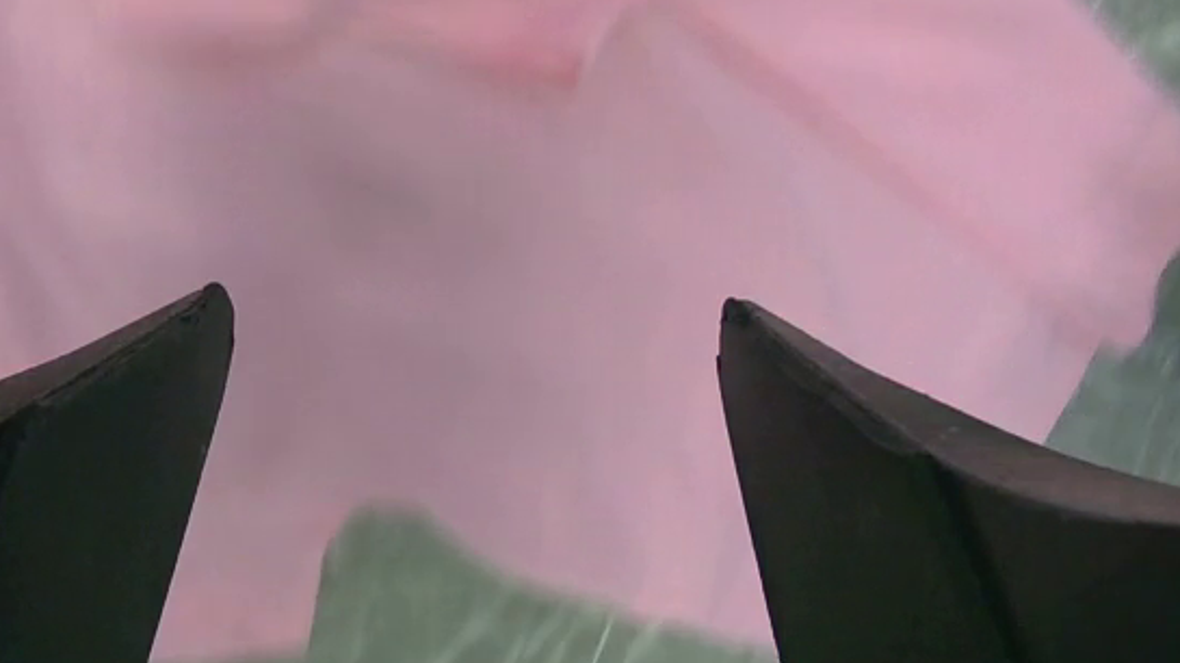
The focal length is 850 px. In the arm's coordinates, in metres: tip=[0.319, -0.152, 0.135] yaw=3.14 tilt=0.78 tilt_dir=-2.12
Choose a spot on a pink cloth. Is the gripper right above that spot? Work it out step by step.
Pink cloth: pixel (466, 122)
Going straight down, the gripper lands at: (302, 184)
Gap right in the image: about 0.054 m
Gap up in the image: about 0.016 m
Image right, in the arm's axes = (cos(yaw), sin(yaw)) = (cos(3.14), sin(3.14)) = (-1.000, 0.002)
Image up, in the arm's axes = (-sin(yaw), cos(yaw)) = (-0.002, -1.000)
Move = gap right * image right + gap up * image up = 0.054 * (-1.000, 0.002) + 0.016 * (-0.002, -1.000) = (-0.054, -0.016) m
Target = tip + move = (0.319, -0.152) + (-0.054, -0.016) = (0.265, -0.168) m
Distance to move = sqrt((-0.054)^2 + (-0.016)^2) = 0.056 m
Lined up (within 0.02 m)? 0.056 >= 0.02, so no
